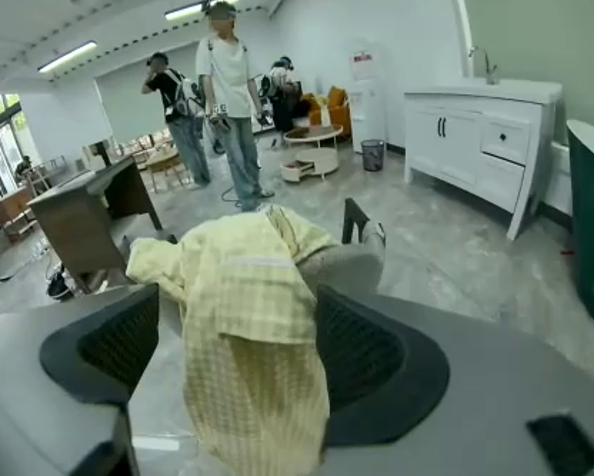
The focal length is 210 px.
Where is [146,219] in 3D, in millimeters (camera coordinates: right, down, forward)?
(-1525, -130, 1869)

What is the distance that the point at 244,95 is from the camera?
4.434 feet

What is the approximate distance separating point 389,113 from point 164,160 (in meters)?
2.865

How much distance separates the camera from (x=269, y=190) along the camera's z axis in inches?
80.37

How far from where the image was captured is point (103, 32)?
1.519 metres

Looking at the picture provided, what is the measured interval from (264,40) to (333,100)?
256.8 centimetres

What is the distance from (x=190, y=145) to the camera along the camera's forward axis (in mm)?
2049

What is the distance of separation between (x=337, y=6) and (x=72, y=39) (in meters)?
3.816

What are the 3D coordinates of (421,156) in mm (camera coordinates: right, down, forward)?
(960, -550, 1518)

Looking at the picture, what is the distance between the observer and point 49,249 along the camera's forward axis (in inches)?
59.59

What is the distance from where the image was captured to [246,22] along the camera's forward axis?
3.018 m

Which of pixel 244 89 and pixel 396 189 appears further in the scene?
pixel 396 189

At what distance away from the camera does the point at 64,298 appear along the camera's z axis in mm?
988

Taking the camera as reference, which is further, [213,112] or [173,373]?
[213,112]

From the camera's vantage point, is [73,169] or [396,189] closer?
[396,189]

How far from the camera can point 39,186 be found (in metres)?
2.439

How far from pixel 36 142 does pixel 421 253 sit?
727.2 cm

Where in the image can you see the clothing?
(256, 352)
